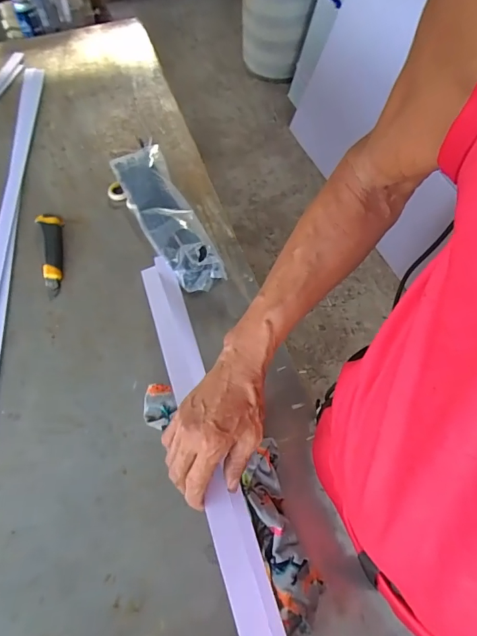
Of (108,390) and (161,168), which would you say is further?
(161,168)

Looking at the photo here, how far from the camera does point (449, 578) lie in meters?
0.275

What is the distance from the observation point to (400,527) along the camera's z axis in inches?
11.51

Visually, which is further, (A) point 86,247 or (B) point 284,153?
(B) point 284,153

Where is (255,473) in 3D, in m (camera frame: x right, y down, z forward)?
(0.021, 0.186, 0.518)

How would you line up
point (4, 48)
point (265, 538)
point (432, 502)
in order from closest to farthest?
point (432, 502), point (265, 538), point (4, 48)

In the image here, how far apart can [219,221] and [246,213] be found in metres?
1.052

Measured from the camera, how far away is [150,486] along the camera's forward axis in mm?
549

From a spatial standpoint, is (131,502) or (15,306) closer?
(131,502)

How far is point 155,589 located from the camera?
19.67 inches

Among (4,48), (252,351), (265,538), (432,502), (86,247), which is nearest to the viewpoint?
(432,502)

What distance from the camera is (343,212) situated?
39.8 centimetres

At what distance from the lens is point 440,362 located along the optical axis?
0.821 ft

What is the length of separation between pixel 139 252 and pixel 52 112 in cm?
43.6

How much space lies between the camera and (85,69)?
956mm

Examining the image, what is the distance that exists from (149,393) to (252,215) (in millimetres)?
1297

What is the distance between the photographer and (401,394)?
0.299 m

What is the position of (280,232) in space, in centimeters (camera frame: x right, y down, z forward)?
(17.1, -34.9, 169.9)

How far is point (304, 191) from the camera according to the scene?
1794mm

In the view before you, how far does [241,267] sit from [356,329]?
89.8 centimetres

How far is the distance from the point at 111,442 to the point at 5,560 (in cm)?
16.8

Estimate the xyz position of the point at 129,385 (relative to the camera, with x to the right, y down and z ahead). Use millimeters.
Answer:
(-157, 95, 613)

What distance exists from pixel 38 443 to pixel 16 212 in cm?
41.5
